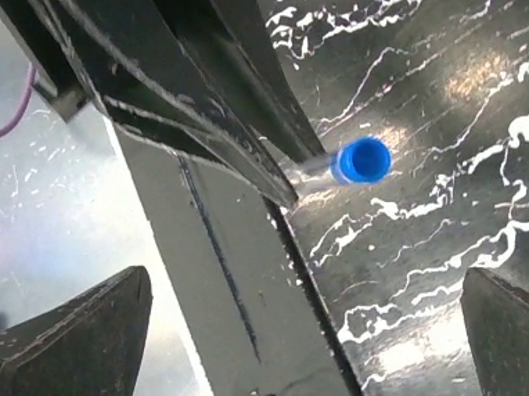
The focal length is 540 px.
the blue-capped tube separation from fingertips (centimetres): 3.7
